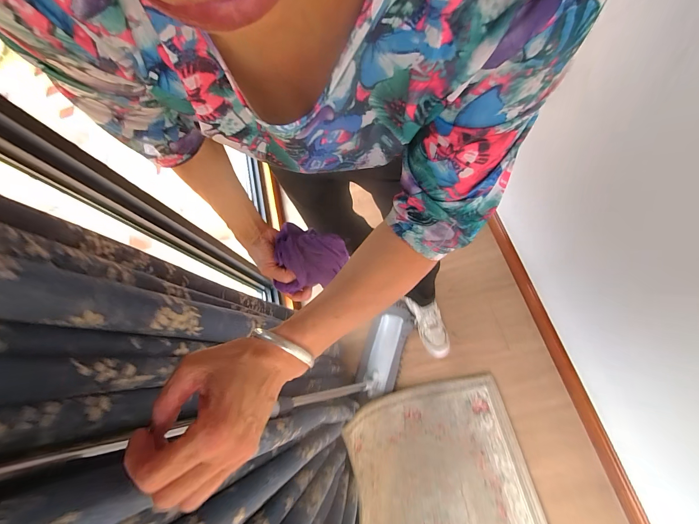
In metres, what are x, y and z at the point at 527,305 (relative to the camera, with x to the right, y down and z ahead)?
(0.614, 0.149, 1.024)

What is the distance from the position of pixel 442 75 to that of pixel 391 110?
1.81 inches

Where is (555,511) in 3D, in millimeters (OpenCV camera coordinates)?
(573, 695, 826)

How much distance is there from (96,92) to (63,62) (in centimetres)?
4.5

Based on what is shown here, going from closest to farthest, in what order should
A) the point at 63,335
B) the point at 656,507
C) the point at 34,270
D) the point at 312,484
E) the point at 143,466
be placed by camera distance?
the point at 143,466 → the point at 34,270 → the point at 63,335 → the point at 312,484 → the point at 656,507

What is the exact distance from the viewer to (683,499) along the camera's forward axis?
2.236 feet

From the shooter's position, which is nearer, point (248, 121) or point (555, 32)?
point (555, 32)

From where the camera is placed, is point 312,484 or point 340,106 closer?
point 340,106

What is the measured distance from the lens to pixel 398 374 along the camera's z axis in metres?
1.034

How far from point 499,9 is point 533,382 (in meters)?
1.067

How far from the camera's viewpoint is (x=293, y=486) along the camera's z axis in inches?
20.84

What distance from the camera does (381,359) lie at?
1.056m

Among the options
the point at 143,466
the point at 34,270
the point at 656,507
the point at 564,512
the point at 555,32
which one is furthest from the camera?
the point at 564,512

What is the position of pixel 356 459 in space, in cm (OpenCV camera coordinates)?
(2.1, 57.5, 86.5)

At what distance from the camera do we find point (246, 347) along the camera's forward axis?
25.0 centimetres

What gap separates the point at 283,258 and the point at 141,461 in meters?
0.298

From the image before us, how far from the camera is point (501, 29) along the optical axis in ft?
0.528

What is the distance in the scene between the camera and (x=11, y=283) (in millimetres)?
196

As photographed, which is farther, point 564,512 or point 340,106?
point 564,512

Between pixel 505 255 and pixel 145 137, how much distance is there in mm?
1086

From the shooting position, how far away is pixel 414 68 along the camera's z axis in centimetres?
18.9

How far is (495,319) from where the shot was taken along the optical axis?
41.37 inches
